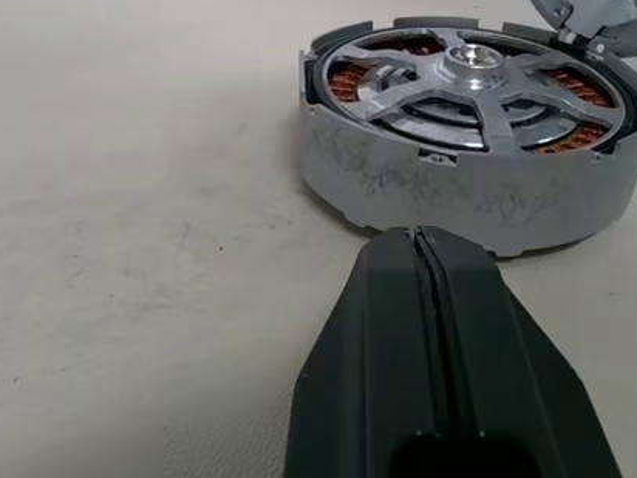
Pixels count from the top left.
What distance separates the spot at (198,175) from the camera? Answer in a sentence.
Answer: The estimated depth of the spot at (198,175) from the camera is 17.4 cm.
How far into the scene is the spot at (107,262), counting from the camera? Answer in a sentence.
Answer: The distance from the camera to the spot at (107,262) is 14.5 cm.
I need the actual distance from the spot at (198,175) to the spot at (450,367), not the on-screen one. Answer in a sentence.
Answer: The 3D distance between the spot at (198,175) and the spot at (450,367) comes to 12.4 cm.
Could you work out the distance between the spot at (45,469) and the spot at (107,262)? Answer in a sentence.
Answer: The distance of the spot at (45,469) from the spot at (107,262) is about 5.2 cm.
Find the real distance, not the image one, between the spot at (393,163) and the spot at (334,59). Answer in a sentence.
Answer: Measured in 3D, the distance from the spot at (393,163) to the spot at (334,59) is 4.8 cm.
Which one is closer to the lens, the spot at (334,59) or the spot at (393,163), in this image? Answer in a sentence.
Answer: The spot at (334,59) and the spot at (393,163) differ in depth, and the closer of them is the spot at (393,163).
